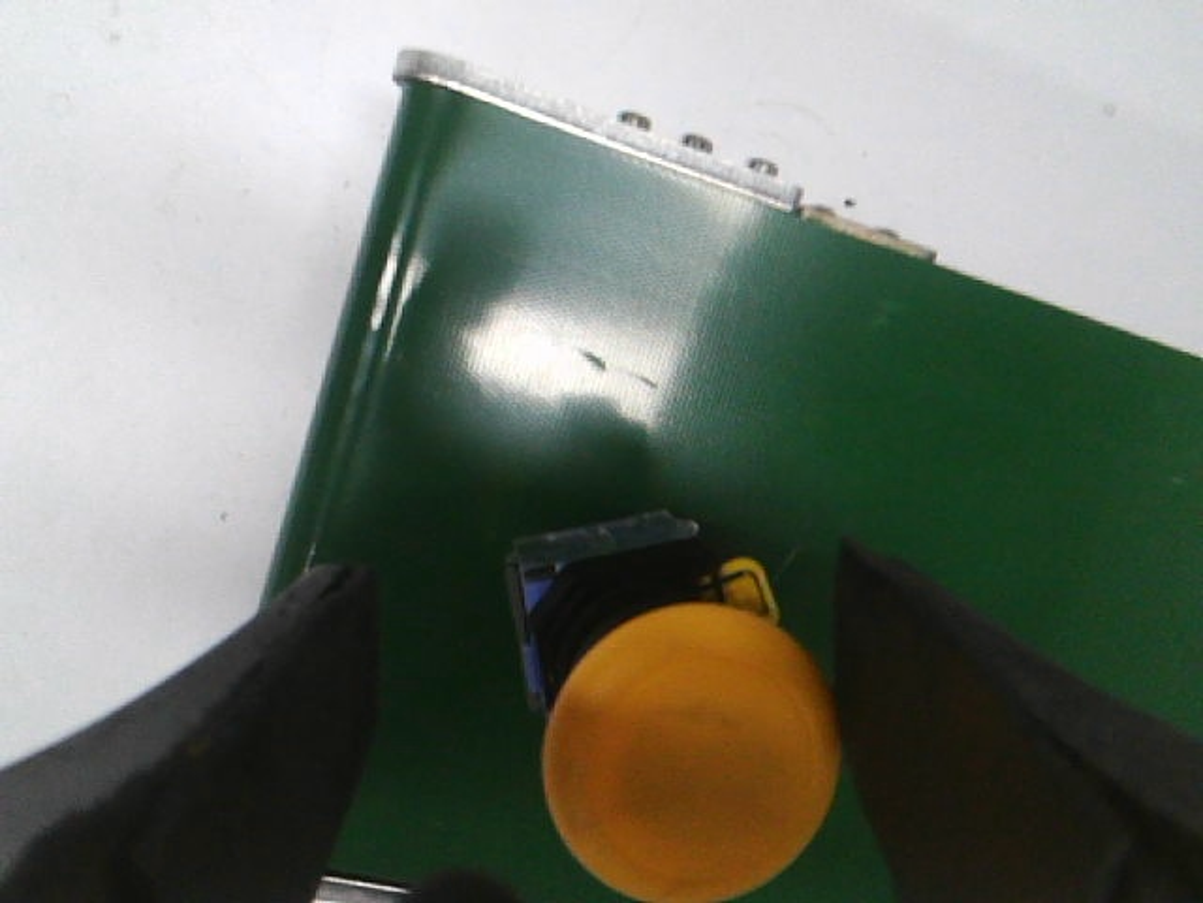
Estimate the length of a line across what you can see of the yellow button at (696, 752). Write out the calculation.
Real span ≈ 3.9 cm
Edge pixels: (544, 752), (839, 752)
Span in the image = 839 - 544 = 295 px
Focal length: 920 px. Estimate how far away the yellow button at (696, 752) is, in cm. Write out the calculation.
Depth = focal length · real span / span in the image = 920 · 3.9 / 295 = 12.2 cm
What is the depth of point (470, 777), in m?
0.19
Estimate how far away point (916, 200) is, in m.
0.26
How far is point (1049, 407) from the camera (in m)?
0.20
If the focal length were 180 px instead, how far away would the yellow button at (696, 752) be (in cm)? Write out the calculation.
Depth = focal length · real span / span in the image = 180 · 3.9 / 295 = 2.4 cm
